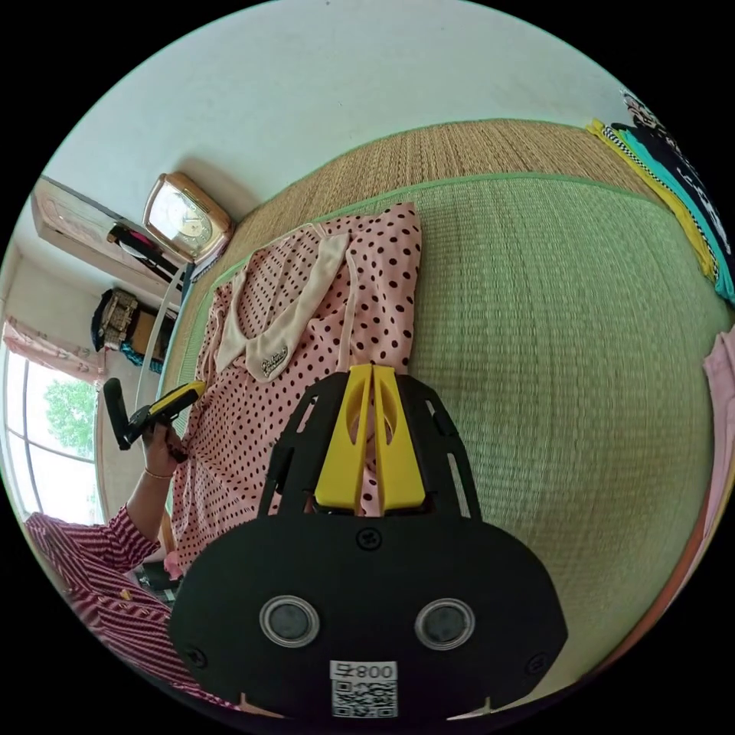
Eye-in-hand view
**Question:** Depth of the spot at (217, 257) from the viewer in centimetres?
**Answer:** 59.2 cm

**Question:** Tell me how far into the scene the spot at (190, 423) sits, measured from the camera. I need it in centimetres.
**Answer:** 36.0 cm

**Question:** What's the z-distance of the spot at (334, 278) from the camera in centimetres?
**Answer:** 25.3 cm

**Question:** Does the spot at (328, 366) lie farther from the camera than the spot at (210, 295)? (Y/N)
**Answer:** N

